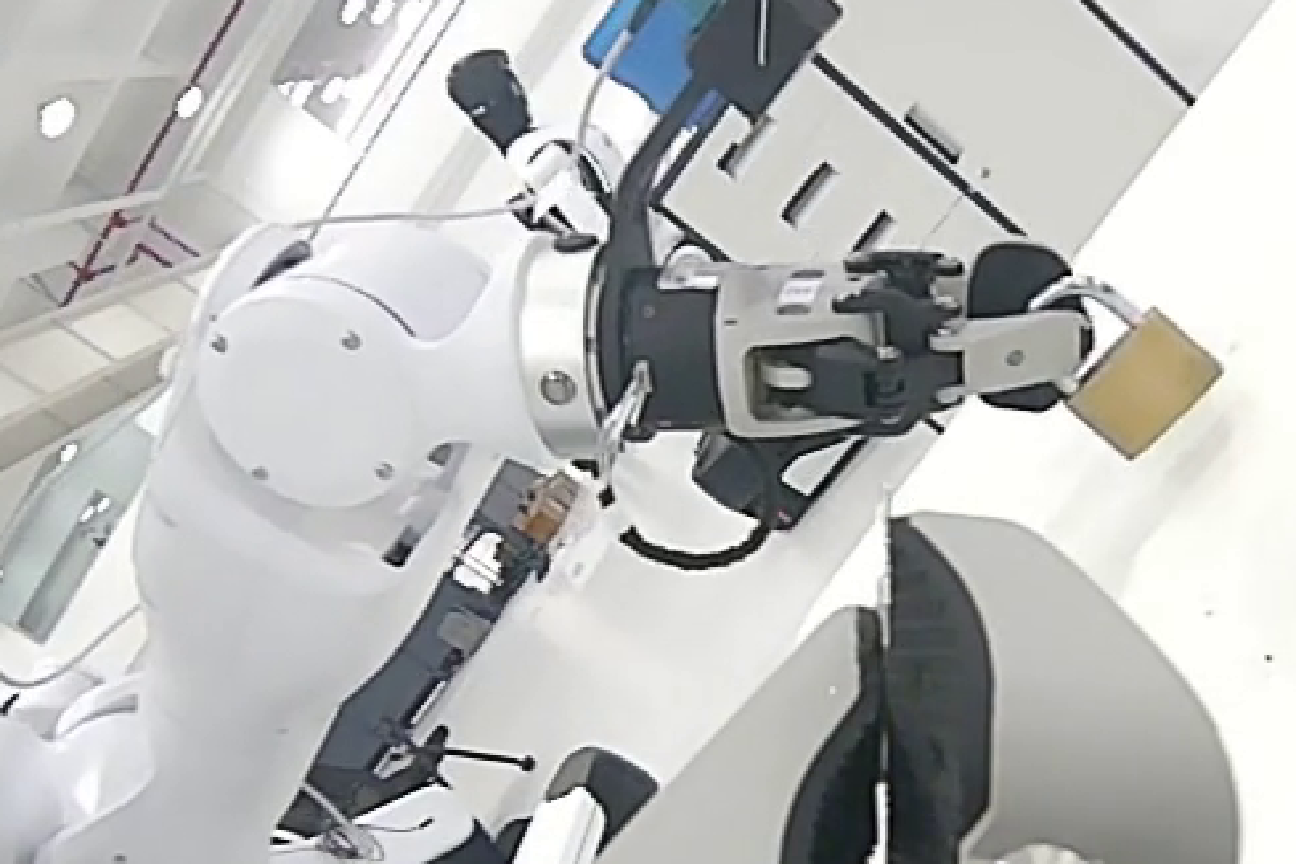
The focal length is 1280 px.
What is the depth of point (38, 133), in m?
5.466
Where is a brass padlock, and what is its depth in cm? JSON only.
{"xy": [1156, 369], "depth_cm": 42.8}
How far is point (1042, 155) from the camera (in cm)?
207.7
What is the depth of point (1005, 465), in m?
0.574
